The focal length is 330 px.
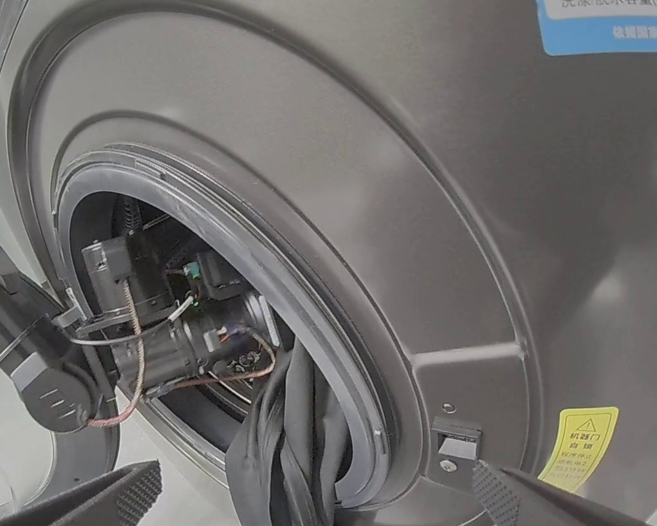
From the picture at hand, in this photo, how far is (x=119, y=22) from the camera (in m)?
0.101

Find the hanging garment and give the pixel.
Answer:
[291, 484]

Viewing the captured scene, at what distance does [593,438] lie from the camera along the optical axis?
87 mm

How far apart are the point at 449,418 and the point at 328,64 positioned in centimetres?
13.4

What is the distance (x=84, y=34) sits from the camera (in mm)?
111

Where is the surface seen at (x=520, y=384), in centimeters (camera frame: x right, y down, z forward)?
(6.4, 3.8, 9.8)

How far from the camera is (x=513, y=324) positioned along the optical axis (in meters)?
0.090

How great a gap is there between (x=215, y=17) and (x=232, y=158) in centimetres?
4.8

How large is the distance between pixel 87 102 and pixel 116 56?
1.68 inches

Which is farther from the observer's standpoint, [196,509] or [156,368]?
[196,509]

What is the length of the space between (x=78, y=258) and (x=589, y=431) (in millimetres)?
352

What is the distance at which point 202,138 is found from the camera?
0.118 meters

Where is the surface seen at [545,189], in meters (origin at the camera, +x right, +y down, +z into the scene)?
(0.050, -0.017, 0.069)

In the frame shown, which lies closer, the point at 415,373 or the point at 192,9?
the point at 192,9

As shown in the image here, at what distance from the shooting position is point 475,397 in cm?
11.3

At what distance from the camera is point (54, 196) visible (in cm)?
21.9

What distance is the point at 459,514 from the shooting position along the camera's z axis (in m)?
0.155

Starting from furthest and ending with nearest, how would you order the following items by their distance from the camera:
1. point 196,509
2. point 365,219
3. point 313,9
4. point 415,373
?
1. point 196,509
2. point 415,373
3. point 365,219
4. point 313,9
